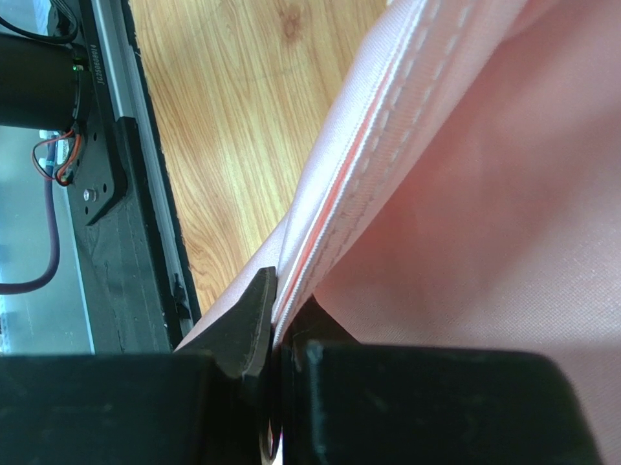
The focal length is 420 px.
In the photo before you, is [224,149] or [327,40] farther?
[224,149]

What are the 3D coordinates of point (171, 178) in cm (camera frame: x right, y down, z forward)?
(-8.1, -3.1, 23.7)

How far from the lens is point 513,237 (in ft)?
0.382

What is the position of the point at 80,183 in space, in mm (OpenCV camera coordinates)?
(-178, -38, 308)

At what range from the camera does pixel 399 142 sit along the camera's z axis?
11.2 centimetres

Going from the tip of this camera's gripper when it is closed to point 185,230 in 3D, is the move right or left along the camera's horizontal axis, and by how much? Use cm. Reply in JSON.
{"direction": "left", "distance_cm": 5.8}

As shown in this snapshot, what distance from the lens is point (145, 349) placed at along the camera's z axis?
265 mm

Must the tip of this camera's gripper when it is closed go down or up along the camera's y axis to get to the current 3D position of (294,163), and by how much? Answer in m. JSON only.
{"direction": "up", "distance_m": 0.045}

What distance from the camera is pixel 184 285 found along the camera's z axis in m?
0.239

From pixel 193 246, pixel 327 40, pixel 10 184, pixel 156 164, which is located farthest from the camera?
pixel 10 184

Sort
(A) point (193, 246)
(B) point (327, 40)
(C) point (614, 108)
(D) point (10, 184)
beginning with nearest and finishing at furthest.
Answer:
(C) point (614, 108) < (B) point (327, 40) < (A) point (193, 246) < (D) point (10, 184)

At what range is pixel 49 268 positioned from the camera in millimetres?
308

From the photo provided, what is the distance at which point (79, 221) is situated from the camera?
0.324 meters

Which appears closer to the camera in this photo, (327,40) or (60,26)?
(327,40)

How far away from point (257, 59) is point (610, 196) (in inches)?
5.54

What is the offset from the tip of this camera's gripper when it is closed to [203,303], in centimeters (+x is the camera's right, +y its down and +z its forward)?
(-4.5, 2.1, 7.2)

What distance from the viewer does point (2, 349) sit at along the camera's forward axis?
0.581 meters

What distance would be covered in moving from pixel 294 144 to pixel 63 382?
0.482 feet

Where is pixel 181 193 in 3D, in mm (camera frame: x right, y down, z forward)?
(-73, -22, 230)

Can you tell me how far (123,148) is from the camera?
27.4 cm

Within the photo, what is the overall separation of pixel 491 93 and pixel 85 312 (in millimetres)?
335

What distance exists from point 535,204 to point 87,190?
279 millimetres

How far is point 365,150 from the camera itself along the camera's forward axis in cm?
10.8

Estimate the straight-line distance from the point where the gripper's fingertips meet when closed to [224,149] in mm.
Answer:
83

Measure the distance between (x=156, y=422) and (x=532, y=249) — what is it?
0.357 ft

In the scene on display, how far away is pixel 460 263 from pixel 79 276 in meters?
0.319

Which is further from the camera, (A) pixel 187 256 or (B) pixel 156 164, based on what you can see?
(B) pixel 156 164
